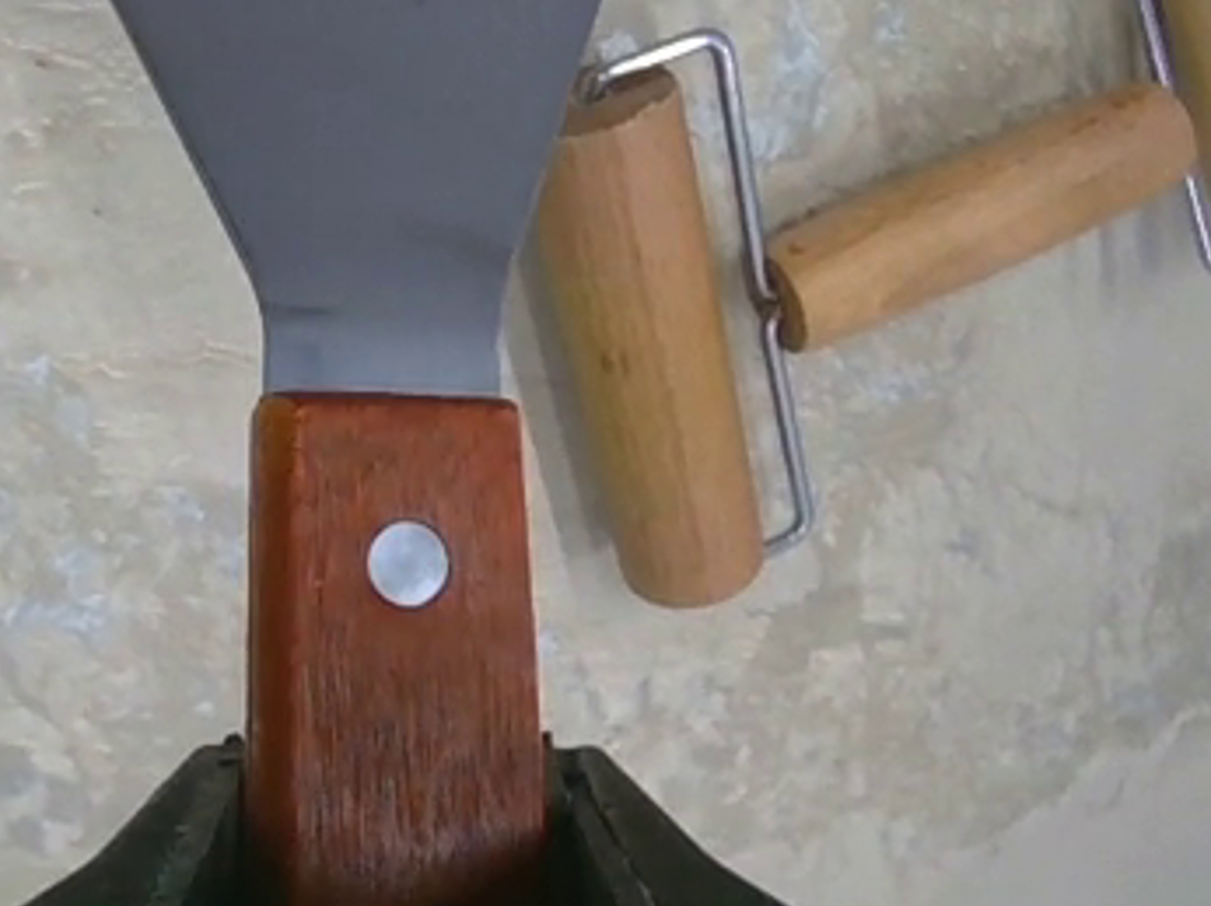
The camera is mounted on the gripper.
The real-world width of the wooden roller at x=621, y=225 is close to 1.1 inches.
